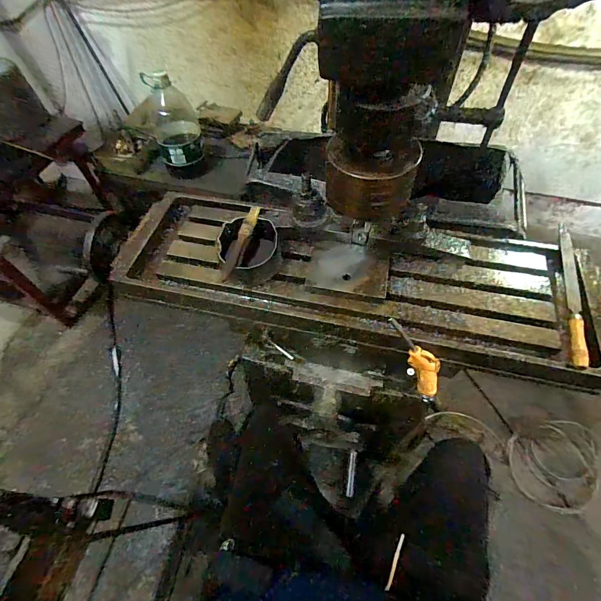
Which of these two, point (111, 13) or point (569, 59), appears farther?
point (111, 13)

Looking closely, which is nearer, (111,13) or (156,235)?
(156,235)

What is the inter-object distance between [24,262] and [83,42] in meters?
1.083

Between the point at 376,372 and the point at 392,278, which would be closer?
the point at 392,278

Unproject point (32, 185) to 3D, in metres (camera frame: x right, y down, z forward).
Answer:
(-1.062, -0.457, 1.345)

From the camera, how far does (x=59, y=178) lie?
4.678ft

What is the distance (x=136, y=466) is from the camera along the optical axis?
119.2 cm

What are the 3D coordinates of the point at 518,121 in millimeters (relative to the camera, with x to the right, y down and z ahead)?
(883, -725, 1412)

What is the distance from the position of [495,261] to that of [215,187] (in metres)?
1.204

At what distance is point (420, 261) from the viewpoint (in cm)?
58.6

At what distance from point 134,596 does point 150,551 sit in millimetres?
116

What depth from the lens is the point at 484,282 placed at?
56.6 cm

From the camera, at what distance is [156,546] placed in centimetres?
112.1

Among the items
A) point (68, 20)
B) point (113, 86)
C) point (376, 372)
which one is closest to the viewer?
point (376, 372)

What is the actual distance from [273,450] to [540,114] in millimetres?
1602

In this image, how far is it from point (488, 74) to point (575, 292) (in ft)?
3.831

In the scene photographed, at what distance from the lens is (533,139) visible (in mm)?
1448

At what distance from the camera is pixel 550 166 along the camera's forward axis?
154.1cm

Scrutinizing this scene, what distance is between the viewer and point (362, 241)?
59.0 centimetres

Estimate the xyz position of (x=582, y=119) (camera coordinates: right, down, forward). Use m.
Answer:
(1.098, -0.707, 1.360)

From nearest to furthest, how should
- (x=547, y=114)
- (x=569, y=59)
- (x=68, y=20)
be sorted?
(x=569, y=59), (x=547, y=114), (x=68, y=20)

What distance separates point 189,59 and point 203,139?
0.543m

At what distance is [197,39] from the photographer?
1505 mm
